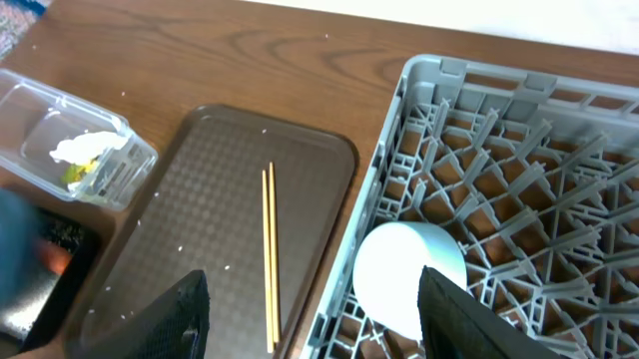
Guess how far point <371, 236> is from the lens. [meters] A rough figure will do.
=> roughly 0.34 m
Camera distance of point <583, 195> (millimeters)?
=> roughly 374 mm
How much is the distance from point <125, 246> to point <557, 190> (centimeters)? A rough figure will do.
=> roughly 59 cm
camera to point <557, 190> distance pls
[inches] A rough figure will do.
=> roughly 15 in
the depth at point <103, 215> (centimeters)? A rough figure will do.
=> roughly 51 cm
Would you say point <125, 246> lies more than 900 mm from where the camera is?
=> nope
